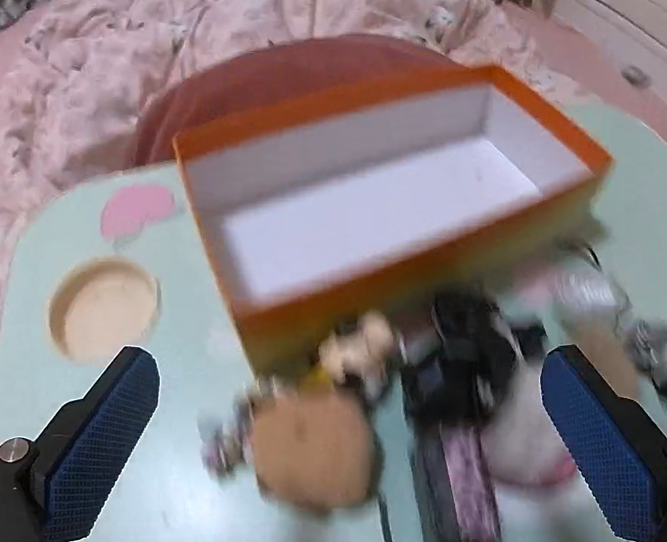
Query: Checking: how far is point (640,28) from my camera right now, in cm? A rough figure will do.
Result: The depth is 74 cm.
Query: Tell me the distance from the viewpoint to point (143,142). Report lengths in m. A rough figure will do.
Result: Close to 0.38 m.
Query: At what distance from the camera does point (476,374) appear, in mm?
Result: I'd estimate 195 mm.
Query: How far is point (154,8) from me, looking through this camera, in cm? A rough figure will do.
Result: I'd say 65 cm.
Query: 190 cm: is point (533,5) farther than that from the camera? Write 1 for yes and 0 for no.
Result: 0
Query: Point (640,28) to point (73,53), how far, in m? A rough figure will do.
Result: The distance is about 1.18 m.
